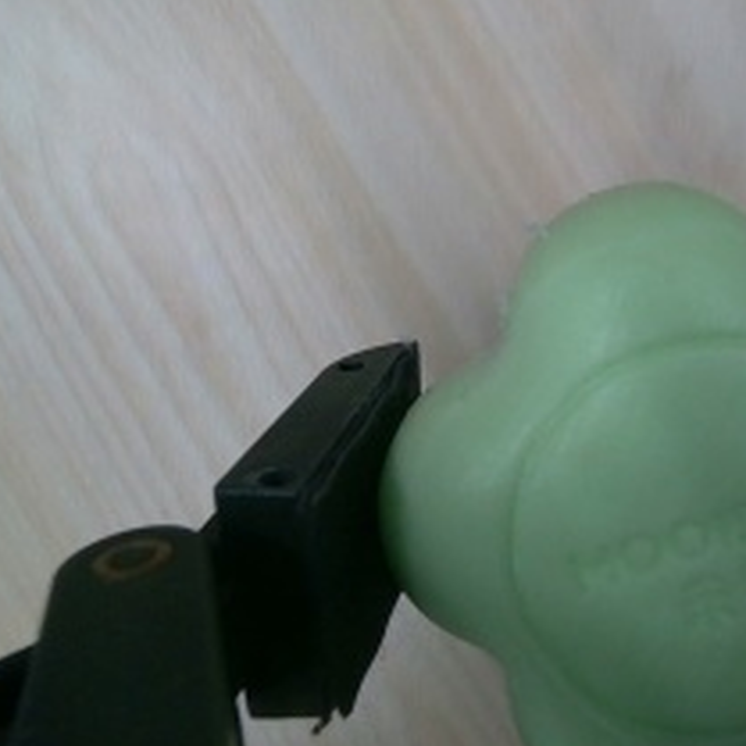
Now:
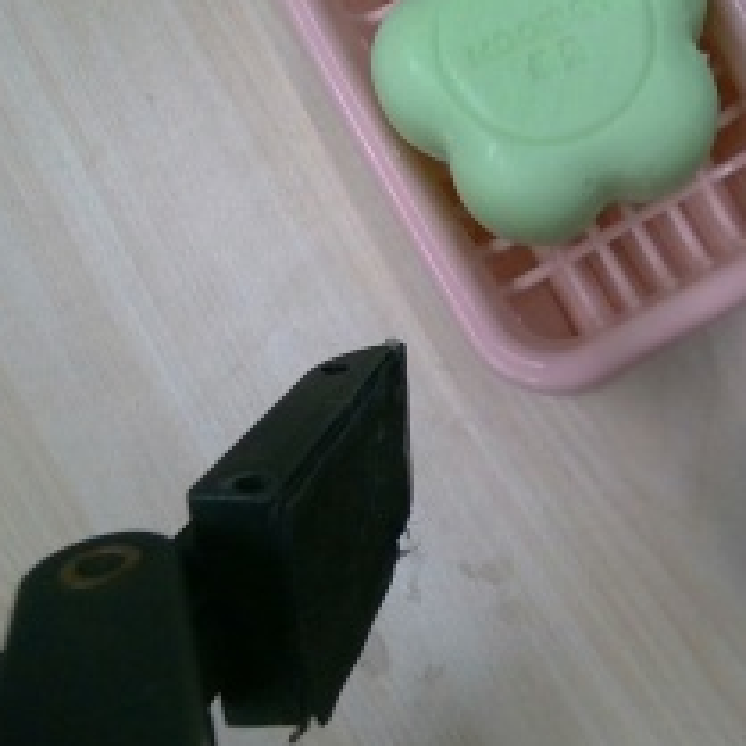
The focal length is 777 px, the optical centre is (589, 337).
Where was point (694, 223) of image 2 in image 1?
out of view
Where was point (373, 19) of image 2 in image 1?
out of view
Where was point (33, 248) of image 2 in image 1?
out of view
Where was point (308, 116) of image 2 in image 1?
out of view
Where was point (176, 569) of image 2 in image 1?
on the gripper
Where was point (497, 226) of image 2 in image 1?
out of view
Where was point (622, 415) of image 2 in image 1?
out of view
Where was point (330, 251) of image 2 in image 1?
out of view
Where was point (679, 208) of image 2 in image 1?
out of view
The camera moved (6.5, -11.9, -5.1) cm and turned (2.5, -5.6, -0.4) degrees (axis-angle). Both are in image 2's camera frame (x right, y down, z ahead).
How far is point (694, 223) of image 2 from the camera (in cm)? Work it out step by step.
In image 1: out of view, so can't triangulate
Depth ≈ 17.5 cm
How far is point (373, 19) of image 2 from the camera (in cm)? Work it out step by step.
In image 1: out of view, so can't triangulate
Depth ≈ 17.2 cm
